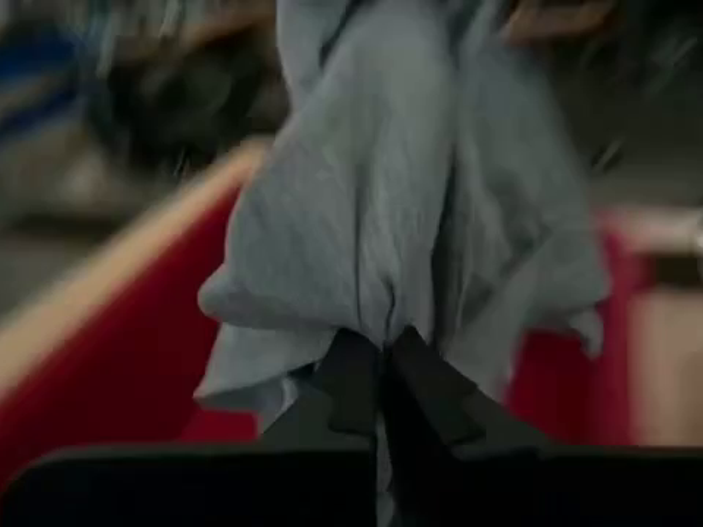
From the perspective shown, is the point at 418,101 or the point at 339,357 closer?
the point at 339,357

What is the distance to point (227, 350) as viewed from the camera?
126 millimetres

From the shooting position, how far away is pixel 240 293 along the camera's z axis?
112 millimetres

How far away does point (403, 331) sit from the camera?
0.099 metres

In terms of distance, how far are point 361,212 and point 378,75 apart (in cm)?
3.9

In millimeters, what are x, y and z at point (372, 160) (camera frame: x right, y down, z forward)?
(5, -25, 115)

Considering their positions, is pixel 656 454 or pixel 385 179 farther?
pixel 385 179

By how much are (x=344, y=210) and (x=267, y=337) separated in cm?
3.7

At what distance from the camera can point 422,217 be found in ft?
0.360

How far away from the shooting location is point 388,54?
125 mm

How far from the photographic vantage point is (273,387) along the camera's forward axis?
0.121 meters

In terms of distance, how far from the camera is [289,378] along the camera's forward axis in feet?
0.379

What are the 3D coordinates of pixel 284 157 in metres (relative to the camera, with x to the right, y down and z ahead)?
(-0.016, -0.026, 0.115)

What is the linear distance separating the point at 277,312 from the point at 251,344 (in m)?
0.016

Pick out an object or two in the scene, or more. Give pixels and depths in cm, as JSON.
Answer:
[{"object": "grey garment", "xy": [382, 314], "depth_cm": 10.1}]

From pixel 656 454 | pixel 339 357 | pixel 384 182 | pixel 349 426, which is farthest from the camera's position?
pixel 384 182

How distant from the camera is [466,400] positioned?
0.229 ft
